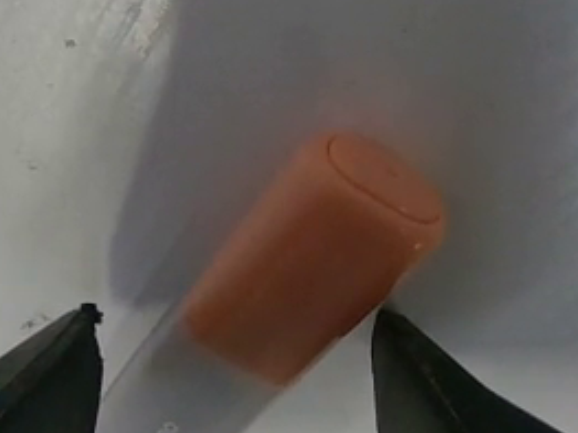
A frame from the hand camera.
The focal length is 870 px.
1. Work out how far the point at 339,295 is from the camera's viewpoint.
Estimated at 124 millimeters.
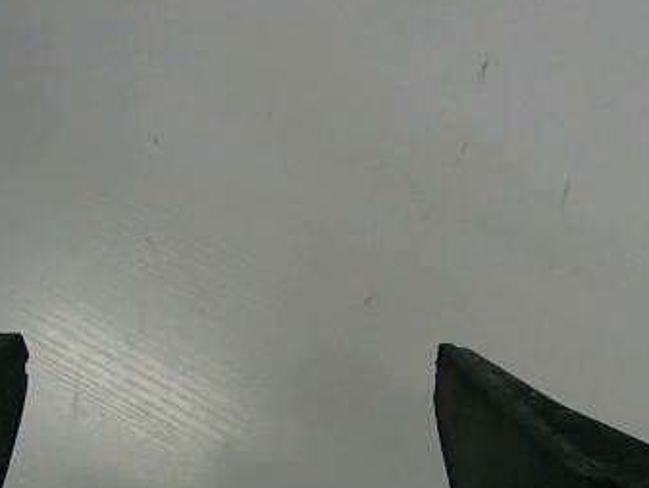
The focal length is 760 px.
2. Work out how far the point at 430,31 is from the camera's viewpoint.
Estimated at 453 millimeters.
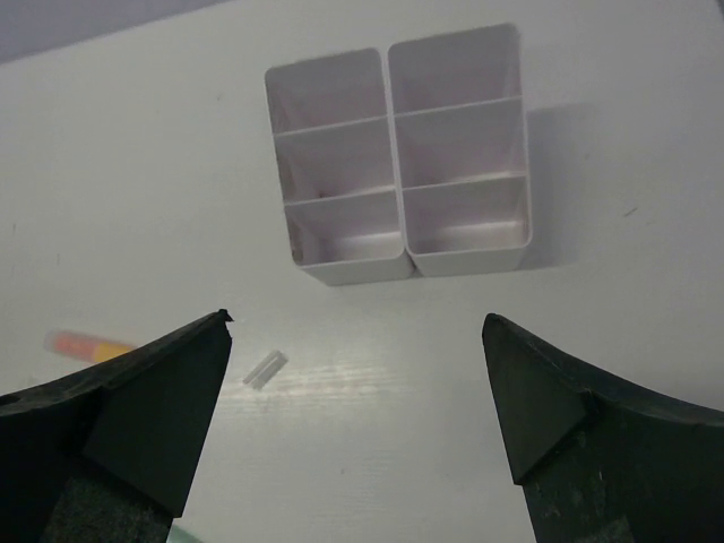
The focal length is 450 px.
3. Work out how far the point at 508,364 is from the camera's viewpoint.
Estimated at 123 millimeters.
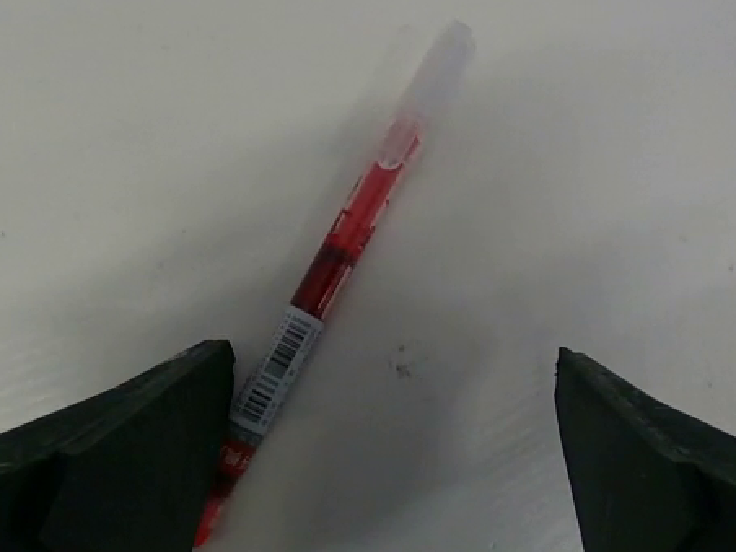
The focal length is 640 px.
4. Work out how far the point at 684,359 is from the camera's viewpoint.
Estimated at 173 millimeters.
